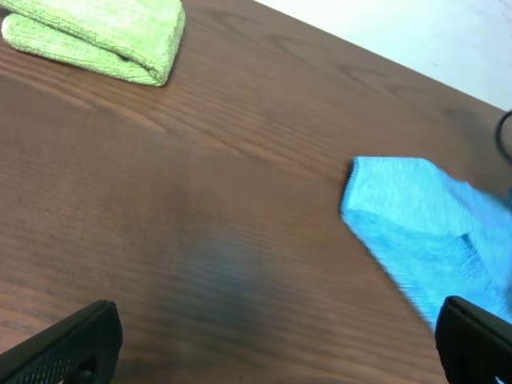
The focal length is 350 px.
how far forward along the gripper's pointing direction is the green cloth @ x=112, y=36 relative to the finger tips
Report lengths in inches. About 10.2 in.
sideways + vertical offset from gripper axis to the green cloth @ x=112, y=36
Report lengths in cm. Move 14.0 cm left and 6.2 cm up.
